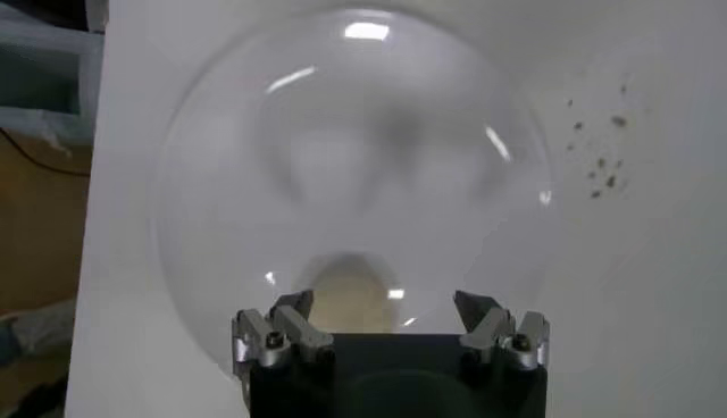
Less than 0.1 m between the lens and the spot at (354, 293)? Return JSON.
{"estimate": false}
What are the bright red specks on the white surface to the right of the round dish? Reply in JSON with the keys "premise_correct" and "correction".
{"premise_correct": false, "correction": "The specks are not bright red; they are brownish and dark, and look like crumbs or bits of debris."}
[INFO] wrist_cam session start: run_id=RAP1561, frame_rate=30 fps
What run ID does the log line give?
The log line gives the run ID as RAP1561.
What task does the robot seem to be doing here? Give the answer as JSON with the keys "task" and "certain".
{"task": "The open gripper is over a large round dish, perhaps to pick something up or place something there", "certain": false}
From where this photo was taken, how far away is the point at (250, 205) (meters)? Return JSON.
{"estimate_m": 0.310}
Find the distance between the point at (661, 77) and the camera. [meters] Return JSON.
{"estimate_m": 0.344}
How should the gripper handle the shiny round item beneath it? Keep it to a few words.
Gently, by the rim, keeping it level.
